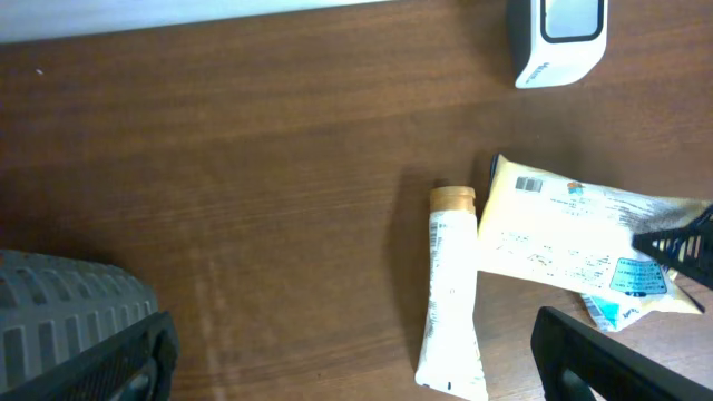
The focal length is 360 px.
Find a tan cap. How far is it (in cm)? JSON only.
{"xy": [451, 198], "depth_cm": 37.3}
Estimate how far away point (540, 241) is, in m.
0.363
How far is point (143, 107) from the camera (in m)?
0.418
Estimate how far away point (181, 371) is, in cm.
37.8
